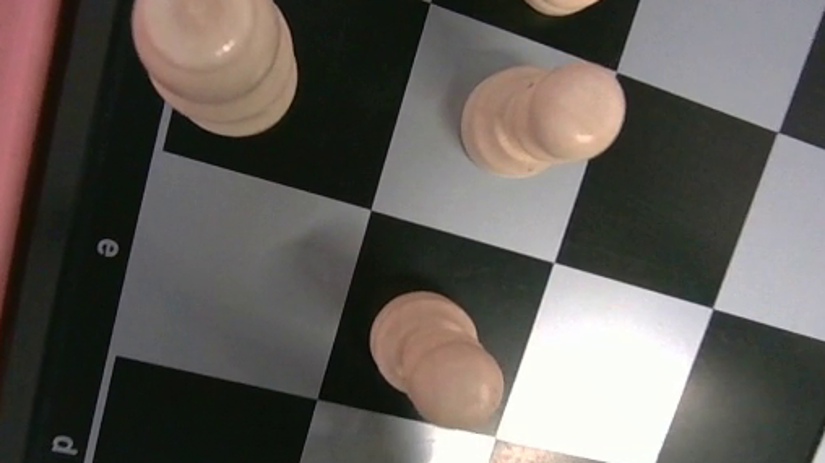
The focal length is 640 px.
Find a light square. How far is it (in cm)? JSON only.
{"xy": [613, 346], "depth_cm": 10.9}
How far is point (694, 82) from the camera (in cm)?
10.2
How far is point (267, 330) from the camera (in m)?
0.099
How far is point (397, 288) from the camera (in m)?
0.101
